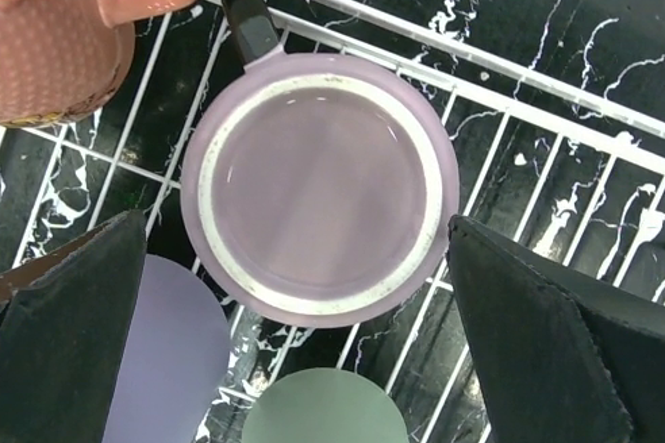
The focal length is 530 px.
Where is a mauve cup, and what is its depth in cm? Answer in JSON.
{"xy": [322, 169], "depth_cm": 15.5}
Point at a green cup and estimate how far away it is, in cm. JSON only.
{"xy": [325, 424], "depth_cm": 20.9}
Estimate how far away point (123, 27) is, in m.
0.213
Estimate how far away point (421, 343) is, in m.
0.291
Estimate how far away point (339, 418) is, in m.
0.212
